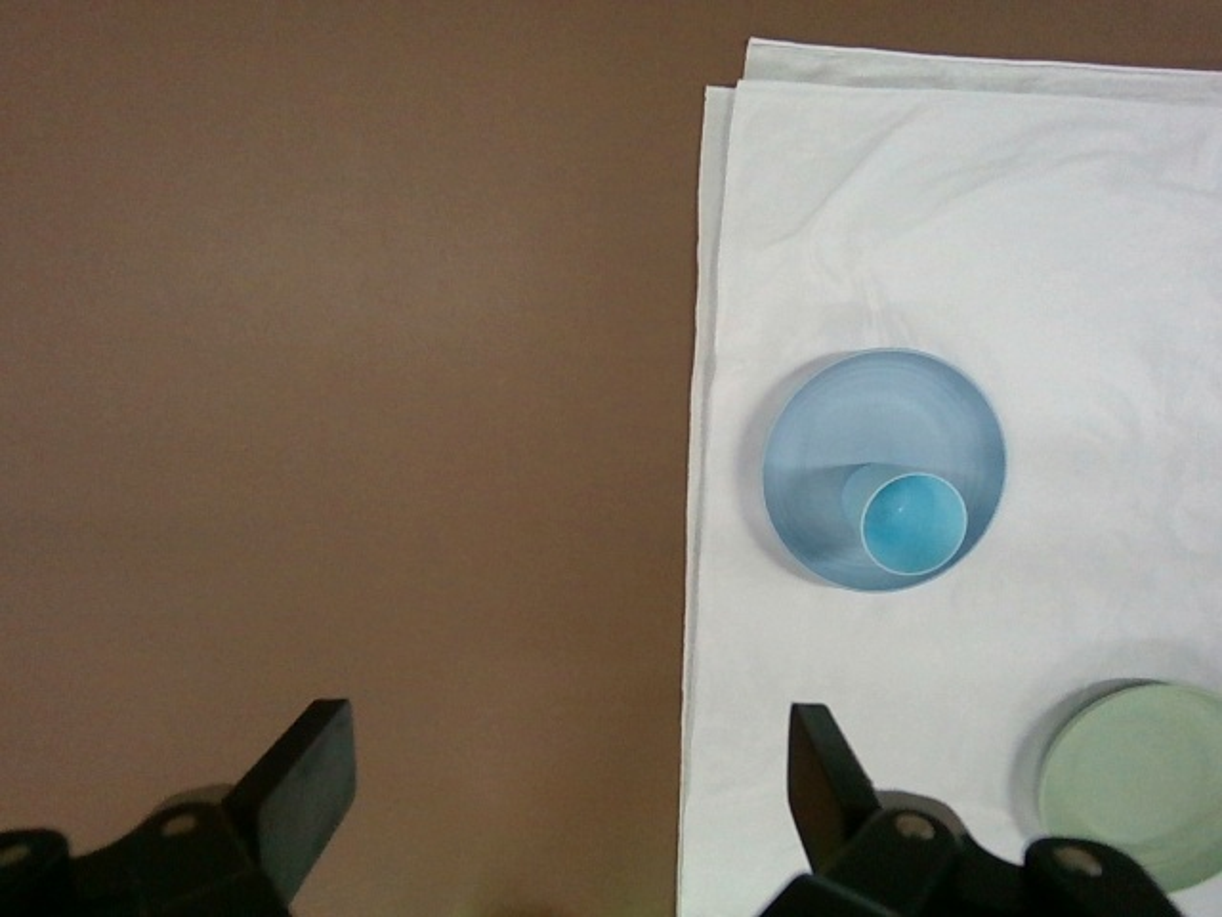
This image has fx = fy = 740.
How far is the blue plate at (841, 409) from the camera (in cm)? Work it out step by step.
Physical size: about 19.5 cm
Edges: (762, 470), (1005, 470)
Apparent size = 1005 - 762 = 243 px
Depth = focal length * physical size / apparent size = 740 * 19.5 / 243 = 59.4 cm
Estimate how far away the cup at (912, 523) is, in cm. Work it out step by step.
Physical size: about 9.2 cm
Edges: (842, 505), (964, 536)
Apparent size = sqrt((964 - 842)^2 + (536 - 505)^2) = 126 px
Depth = focal length * physical size / apparent size = 740 * 9.2 / 126 = 54.0 cm
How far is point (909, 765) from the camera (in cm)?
65.0
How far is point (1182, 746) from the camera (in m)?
0.640
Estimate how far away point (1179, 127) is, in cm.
56.7
